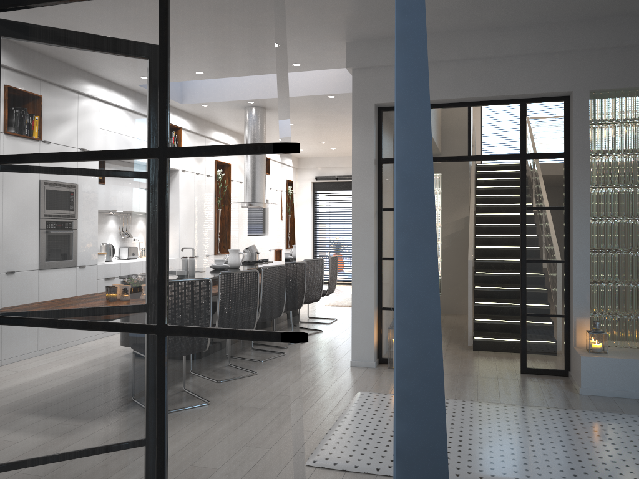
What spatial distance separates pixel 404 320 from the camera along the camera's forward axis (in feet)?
4.99

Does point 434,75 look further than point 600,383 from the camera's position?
Yes

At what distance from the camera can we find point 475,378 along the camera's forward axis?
5.22 m

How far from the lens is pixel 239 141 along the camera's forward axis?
1.54 meters

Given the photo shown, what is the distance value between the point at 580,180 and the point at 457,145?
120 cm

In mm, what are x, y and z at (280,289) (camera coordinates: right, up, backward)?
(-106, -176, -1501)

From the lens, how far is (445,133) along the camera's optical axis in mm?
5659

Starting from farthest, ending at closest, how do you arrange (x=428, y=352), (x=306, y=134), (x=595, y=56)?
(x=306, y=134) → (x=595, y=56) → (x=428, y=352)

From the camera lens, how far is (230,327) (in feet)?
5.05

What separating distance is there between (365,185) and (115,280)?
422 centimetres

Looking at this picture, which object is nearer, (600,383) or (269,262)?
(269,262)

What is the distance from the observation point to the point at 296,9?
488cm

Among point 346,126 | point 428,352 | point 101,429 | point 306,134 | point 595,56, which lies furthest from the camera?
point 306,134

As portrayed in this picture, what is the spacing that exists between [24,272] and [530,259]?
15.6 ft

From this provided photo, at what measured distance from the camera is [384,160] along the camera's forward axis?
5.82 meters

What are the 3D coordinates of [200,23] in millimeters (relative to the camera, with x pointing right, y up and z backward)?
(-339, 576, -1578)

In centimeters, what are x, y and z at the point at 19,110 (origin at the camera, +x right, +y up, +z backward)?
(-95, 36, -175)

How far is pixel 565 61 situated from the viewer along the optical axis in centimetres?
517

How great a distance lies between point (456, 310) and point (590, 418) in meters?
5.28

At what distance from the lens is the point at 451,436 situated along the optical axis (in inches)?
145

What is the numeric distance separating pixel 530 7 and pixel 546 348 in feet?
10.4

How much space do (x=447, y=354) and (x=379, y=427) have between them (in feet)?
8.59

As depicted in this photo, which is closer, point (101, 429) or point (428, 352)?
point (428, 352)
